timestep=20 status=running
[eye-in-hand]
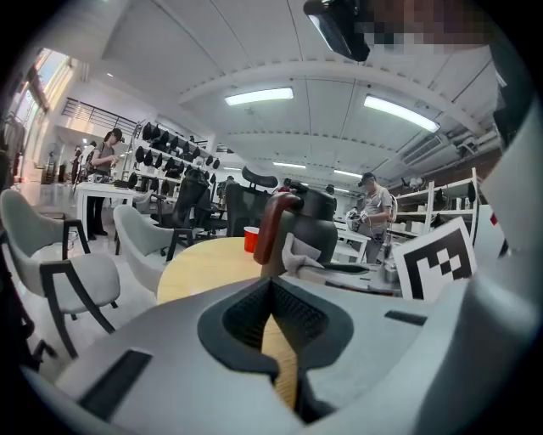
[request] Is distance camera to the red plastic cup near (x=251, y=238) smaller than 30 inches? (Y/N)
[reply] Y
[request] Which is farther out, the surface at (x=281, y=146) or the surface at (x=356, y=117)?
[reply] the surface at (x=281, y=146)
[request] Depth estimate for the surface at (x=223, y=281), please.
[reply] about 9.6 inches
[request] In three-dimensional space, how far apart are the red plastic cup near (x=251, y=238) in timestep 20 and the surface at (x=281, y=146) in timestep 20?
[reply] about 167.4 inches
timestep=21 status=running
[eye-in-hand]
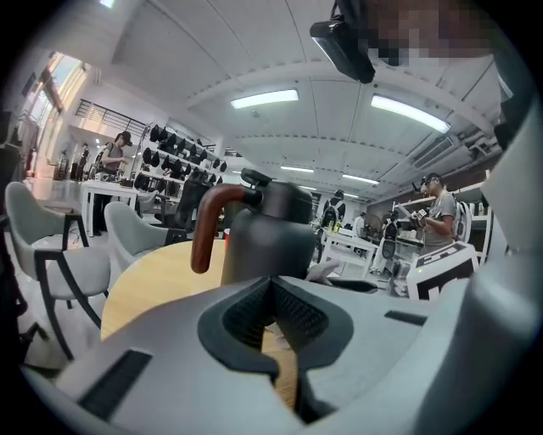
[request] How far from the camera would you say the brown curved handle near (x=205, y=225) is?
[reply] about 4.9 inches
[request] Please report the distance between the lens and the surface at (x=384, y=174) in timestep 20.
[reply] about 143.8 inches
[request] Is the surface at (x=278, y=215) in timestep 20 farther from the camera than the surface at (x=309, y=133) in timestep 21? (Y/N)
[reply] N
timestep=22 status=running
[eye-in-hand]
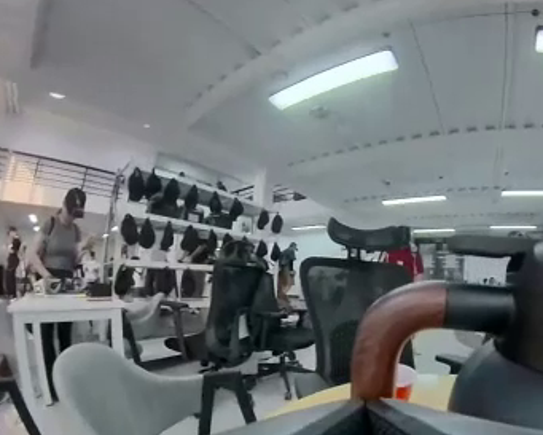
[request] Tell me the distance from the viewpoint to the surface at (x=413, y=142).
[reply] about 118.1 inches
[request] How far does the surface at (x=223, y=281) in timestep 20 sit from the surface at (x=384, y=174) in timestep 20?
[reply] about 225.0 inches
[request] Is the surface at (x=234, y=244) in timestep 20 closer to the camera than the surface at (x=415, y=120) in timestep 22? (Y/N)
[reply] Y
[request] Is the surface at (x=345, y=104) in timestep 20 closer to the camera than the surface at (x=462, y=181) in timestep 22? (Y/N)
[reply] Y
